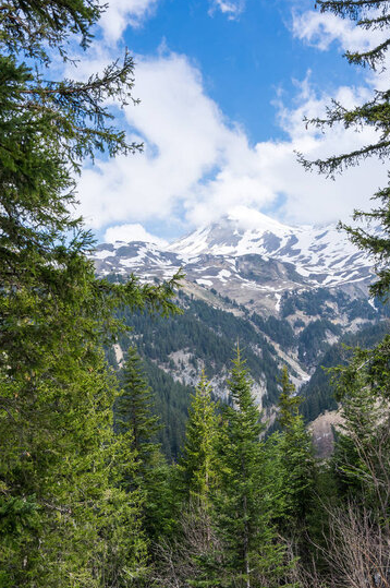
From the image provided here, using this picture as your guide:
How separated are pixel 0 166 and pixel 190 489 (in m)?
18.4

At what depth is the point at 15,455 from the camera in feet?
13.4

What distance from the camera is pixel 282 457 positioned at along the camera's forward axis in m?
20.6

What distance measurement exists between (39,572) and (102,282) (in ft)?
21.3

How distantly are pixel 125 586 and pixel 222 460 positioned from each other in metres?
6.54

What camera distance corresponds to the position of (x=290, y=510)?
20144 millimetres

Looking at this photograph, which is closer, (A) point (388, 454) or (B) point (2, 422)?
(B) point (2, 422)

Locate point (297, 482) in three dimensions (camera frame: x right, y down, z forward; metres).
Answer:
(5.83, 10.70, 19.31)

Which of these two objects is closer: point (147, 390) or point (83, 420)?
point (83, 420)

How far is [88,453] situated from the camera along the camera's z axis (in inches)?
397

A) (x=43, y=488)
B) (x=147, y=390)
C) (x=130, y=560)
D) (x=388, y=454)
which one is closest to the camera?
(x=43, y=488)

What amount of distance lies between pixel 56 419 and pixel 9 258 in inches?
103

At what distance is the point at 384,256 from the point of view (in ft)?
26.0

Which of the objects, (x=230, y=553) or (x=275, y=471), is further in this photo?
(x=275, y=471)

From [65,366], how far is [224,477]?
930 centimetres

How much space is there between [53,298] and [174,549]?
58.4 ft

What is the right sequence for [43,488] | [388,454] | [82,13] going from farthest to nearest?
[388,454] > [43,488] > [82,13]

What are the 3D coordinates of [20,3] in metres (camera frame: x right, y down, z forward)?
(-2.05, -3.38, 4.15)

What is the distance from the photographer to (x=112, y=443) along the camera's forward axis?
11.9m

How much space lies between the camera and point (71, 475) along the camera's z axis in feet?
29.3

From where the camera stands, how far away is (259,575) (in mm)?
10706

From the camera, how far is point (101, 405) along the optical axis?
11869mm

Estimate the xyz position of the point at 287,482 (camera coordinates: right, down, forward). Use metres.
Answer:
(5.35, 10.99, 19.83)
